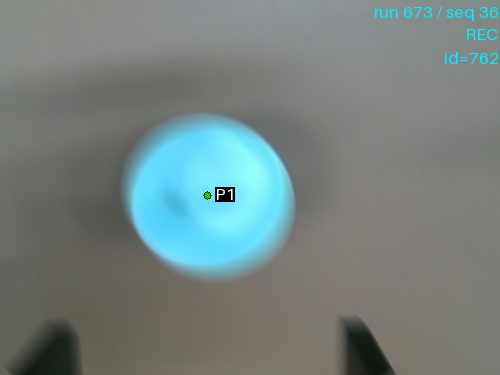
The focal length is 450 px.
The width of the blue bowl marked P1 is 125 millimetres.
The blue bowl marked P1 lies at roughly 380 millimetres from the camera.
